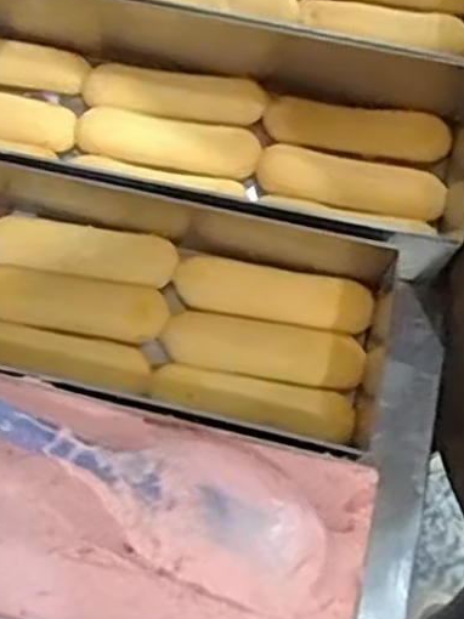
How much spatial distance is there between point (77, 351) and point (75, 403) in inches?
2.46

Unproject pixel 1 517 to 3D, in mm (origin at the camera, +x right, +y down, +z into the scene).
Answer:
(-99, 90, 387)

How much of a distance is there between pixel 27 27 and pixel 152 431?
0.26 metres

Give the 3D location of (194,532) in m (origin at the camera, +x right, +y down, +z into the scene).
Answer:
(-0.015, 0.088, 0.359)

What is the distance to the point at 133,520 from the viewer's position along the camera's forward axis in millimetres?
355

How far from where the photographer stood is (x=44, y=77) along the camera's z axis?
0.50 m

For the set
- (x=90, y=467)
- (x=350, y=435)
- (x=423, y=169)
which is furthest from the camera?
(x=423, y=169)

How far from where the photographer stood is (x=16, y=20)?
1.637 feet

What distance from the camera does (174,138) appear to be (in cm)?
49.6

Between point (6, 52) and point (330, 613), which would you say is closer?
point (330, 613)

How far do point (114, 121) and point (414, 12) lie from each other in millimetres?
189

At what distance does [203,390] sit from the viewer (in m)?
0.45

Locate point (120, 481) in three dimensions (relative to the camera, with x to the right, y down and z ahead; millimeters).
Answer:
(-44, 68, 356)

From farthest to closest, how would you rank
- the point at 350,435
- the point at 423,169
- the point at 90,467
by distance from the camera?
the point at 423,169 > the point at 350,435 > the point at 90,467

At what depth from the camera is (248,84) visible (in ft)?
1.65

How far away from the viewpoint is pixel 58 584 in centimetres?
38.0

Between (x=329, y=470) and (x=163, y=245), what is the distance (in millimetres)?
152

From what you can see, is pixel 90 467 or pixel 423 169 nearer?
pixel 90 467

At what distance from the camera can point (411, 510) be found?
452mm

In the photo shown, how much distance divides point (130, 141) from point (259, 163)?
0.07m

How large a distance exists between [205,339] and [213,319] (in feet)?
0.04

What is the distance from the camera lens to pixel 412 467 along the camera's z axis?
1.504 ft

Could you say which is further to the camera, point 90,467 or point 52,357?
point 52,357
